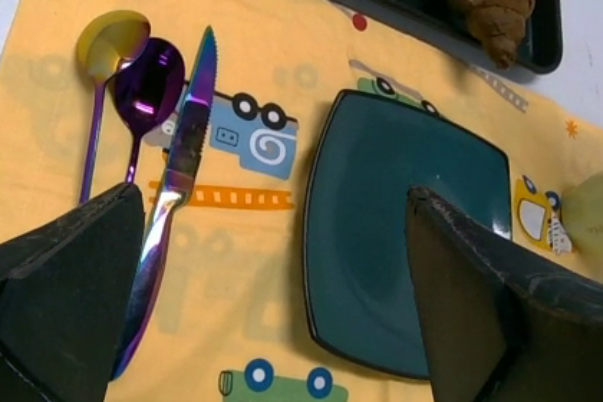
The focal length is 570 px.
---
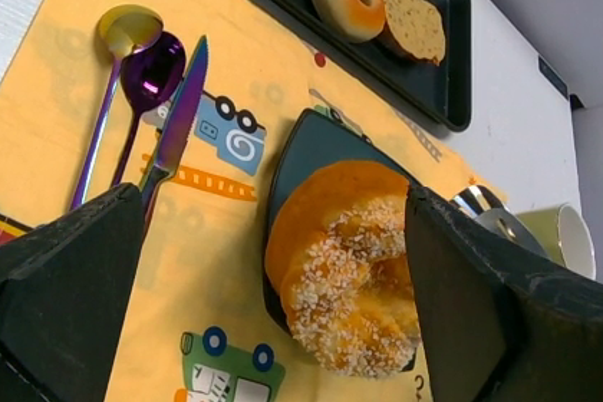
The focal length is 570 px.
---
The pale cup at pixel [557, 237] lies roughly 44.4 centimeters from the fingertips.
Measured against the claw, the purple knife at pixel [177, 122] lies left.
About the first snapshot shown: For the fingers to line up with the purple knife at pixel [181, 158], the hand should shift 6.2 centimeters left.
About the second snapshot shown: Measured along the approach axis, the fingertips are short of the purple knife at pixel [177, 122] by 17.1 centimeters.
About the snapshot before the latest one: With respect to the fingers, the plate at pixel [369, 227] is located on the right.
